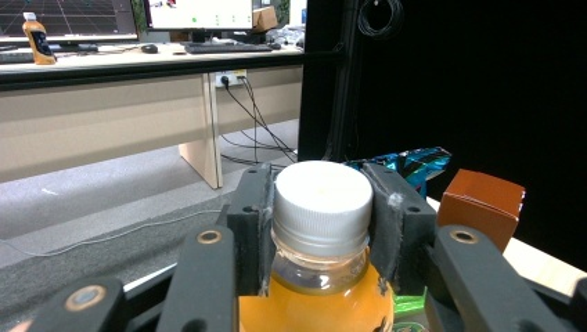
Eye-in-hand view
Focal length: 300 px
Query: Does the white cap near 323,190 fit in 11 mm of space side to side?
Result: nope
